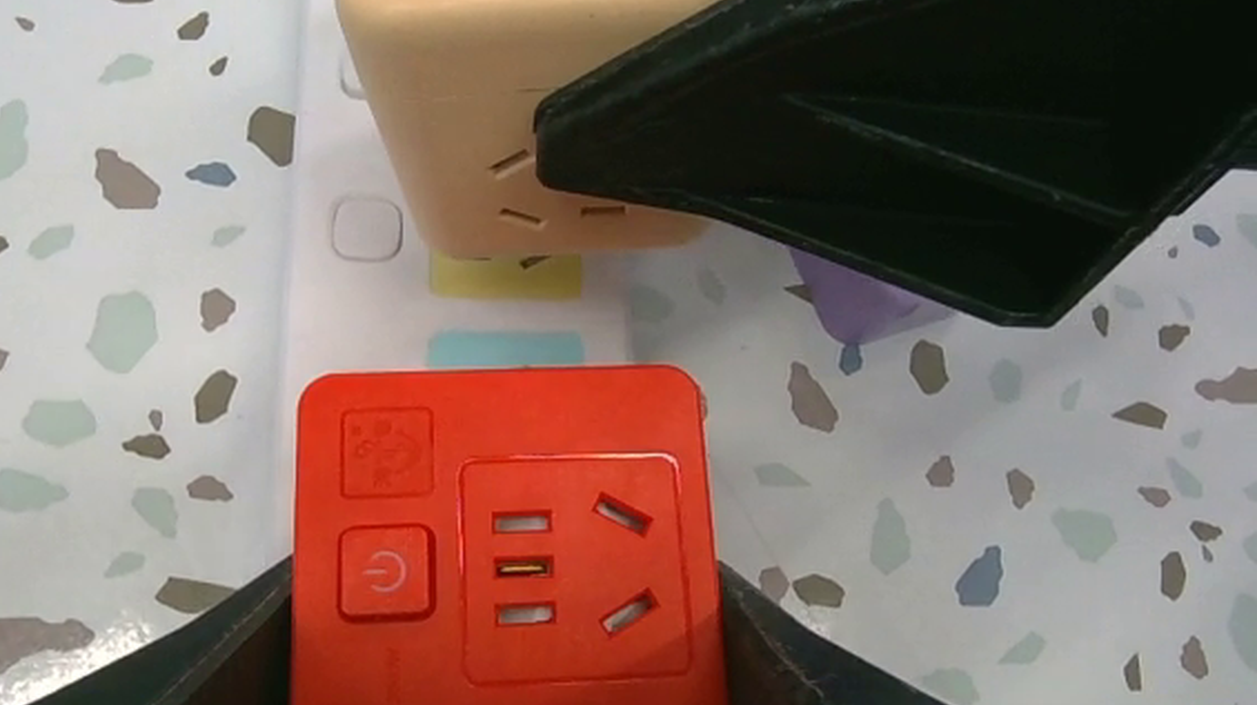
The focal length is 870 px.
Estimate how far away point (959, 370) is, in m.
0.249
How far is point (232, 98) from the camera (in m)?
0.230
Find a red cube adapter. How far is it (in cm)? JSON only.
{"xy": [508, 632], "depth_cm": 11.7}
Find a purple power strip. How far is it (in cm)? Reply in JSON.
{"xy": [864, 310], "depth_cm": 23.5}
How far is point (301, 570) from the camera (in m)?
0.117
